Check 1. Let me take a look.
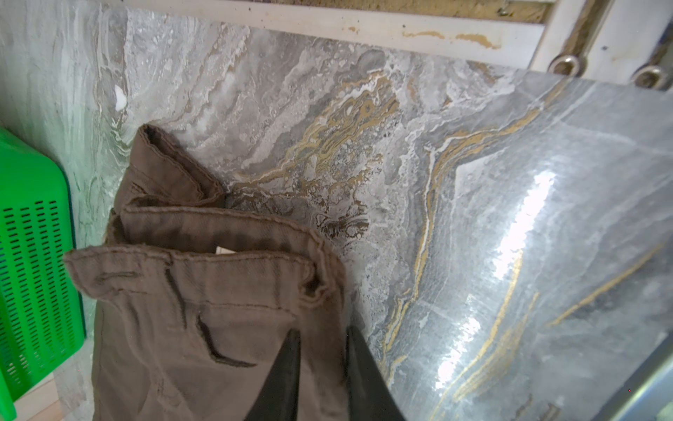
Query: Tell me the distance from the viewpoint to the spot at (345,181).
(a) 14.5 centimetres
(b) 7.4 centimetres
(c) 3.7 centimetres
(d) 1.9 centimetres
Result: a
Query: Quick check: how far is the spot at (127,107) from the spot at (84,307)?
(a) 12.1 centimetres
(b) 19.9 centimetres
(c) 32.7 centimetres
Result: c
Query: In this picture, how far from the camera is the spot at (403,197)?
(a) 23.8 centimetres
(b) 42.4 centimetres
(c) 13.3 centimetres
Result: c
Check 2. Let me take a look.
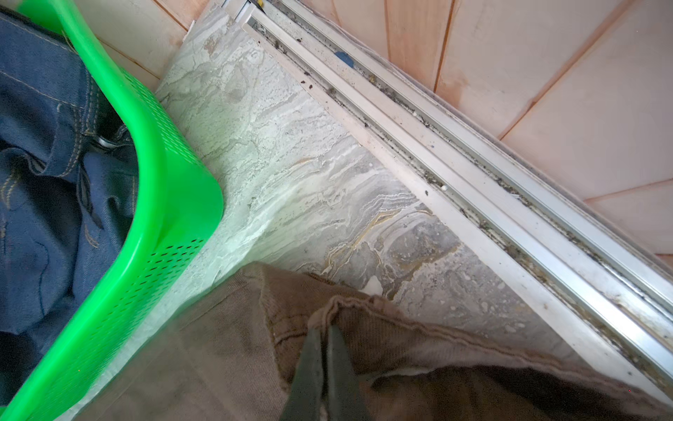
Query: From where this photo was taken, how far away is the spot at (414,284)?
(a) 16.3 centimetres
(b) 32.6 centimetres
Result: a
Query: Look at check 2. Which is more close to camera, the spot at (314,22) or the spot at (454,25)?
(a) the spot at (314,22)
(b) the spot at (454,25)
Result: b
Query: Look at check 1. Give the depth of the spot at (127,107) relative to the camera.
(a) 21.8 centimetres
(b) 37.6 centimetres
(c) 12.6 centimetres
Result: a
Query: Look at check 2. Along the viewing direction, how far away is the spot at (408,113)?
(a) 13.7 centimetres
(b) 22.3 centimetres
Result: b
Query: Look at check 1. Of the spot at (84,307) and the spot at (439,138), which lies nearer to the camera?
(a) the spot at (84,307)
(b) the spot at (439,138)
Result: b
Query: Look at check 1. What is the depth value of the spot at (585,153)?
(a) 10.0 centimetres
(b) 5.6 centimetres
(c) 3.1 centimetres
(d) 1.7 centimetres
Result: a
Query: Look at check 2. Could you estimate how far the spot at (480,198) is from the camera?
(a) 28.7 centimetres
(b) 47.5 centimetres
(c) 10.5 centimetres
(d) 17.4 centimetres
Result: d
